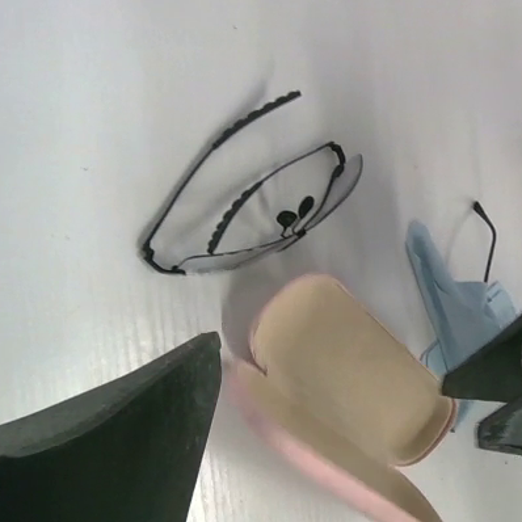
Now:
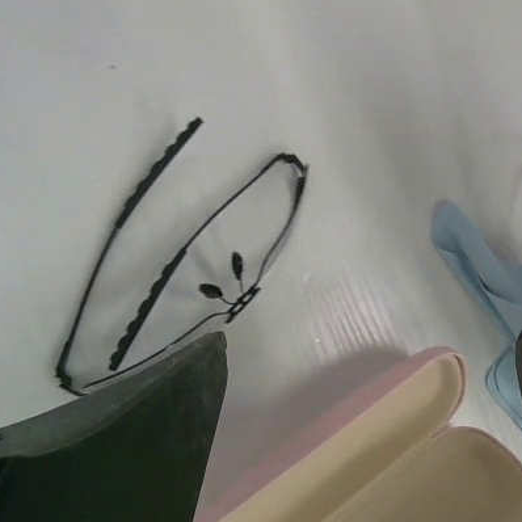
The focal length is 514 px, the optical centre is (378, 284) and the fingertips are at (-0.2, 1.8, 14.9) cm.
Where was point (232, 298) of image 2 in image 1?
[286, 233]
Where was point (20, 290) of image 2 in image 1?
[130, 169]
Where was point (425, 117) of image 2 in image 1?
[415, 159]
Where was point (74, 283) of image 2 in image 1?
[171, 180]
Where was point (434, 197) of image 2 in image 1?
[412, 216]
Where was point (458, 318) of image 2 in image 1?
[412, 307]
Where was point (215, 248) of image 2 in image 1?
[274, 193]
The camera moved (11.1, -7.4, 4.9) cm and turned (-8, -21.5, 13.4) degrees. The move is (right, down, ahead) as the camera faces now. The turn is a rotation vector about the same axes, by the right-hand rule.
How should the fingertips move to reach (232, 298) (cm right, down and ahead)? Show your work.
Same point in image 1: (286, 233)
Lens distortion: small
Corrected for the turn = (286, 233) rotated by (8, 21.5, -13.4) degrees = (461, 159)
Disparity in x = 461 - 232 = 229 px
Pixels from centre = 461 - 378 = 83 px
Depth = (focal length * move right - pixels from centre * move ahead) / disparity = (514 * 11.1 - 83 * 4.9) / 229 = (5705.4 - 406.7) / 229 = 5298.7 / 229 = 23.1 cm
Right of the camera = (x - centre x) * depth / focal length = (232 - 378) * 23.1 / 514 = -6.6 cm
Down from the camera = (y - centre y) * depth / focal length = (298 - 284) * 23.1 / 514 = 0.6 cm
Offset = (right, down, depth) - fingertips = (-6.6, 0.6, 23.1) - (-0.2, 1.8, 14.9) = (-6.4, -1.2, 8.2) cm
Would closing now pinch that exact spot? no
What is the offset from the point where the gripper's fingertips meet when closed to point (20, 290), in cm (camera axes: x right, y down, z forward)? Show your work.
Same point in image 1: (130, 169)
Lens distortion: small
Corrected for the turn = (130, 169) rotated by (8, 21.5, -13.4) degrees = (308, 143)
Disparity in x = 308 - 20 = 288 px
Pixels from centre = 308 - 378 = -70 px
Depth = (focal length * move right - pixels from centre * move ahead) / disparity = (514 * 11.1 - (-70) * 4.9) / 288 = (5705.4 - (-343)) / 288 = 6048.4 / 288 = 21.0 cm
Right of the camera: about -14.8 cm
Down from the camera: about 0.2 cm
Offset = (right, down, depth) - fingertips = (-14.8, 0.2, 21.0) - (-0.2, 1.8, 14.9) = (-14.6, -1.6, 6.1) cm
Would closing now pinch that exact spot? no
